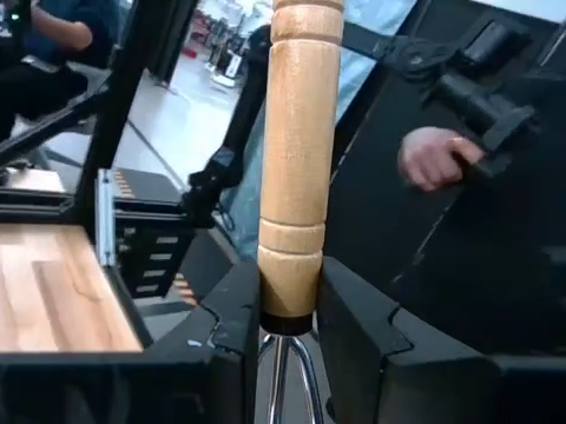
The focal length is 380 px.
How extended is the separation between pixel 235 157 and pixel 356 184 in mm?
1428

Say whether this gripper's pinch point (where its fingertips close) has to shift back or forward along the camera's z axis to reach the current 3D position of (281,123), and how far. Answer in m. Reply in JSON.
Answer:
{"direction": "back", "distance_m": 0.019}

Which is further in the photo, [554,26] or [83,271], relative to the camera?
[554,26]

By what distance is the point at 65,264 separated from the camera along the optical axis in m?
0.53

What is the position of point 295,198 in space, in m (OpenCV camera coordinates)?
(0.003, -0.003, 0.093)

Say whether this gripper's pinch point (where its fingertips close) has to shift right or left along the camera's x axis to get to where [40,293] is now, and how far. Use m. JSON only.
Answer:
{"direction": "left", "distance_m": 0.313}

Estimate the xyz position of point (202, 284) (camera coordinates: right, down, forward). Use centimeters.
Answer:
(-46.3, 41.2, 214.1)

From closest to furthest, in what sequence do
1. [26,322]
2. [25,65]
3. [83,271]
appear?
[26,322]
[83,271]
[25,65]

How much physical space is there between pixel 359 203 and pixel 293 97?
2053mm

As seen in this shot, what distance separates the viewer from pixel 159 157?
3.30 metres

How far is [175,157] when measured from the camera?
11.152 ft

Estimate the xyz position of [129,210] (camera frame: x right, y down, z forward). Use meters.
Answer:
(-0.292, -0.004, 0.702)

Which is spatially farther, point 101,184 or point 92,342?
point 101,184

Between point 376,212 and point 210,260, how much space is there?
1.06m

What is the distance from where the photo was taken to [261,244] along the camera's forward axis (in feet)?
0.32

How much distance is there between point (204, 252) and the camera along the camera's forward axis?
2.45m

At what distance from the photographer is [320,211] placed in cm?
9.7

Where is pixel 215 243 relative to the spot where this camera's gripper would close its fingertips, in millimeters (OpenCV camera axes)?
(-477, 197, 2523)

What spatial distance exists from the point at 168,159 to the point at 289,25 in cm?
339.7

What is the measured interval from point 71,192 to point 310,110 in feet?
2.17

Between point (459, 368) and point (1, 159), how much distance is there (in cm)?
60.9

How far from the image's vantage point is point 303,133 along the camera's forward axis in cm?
9.0

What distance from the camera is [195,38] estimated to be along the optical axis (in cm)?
429.9

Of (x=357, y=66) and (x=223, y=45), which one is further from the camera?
(x=223, y=45)

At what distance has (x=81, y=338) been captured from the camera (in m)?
0.44

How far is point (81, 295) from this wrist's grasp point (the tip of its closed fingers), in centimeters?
48.3

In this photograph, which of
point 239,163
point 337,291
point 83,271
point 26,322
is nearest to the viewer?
point 337,291
